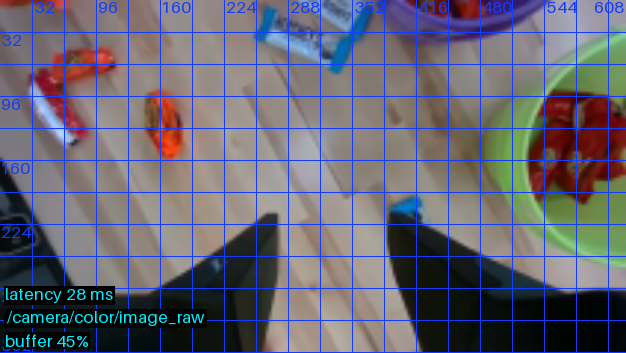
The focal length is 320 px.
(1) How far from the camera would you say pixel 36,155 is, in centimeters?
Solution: 39.1 cm
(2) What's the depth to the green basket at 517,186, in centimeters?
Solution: 21.2 cm
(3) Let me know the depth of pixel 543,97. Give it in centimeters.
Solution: 19.5 cm
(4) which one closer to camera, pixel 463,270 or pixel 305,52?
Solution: Pixel 463,270
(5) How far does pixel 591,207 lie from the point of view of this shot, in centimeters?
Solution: 26.9 cm
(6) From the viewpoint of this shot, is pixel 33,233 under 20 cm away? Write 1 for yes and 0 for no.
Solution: 0
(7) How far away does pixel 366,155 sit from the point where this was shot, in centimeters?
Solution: 32.9 cm
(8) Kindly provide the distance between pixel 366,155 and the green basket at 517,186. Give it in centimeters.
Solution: 14.6 cm
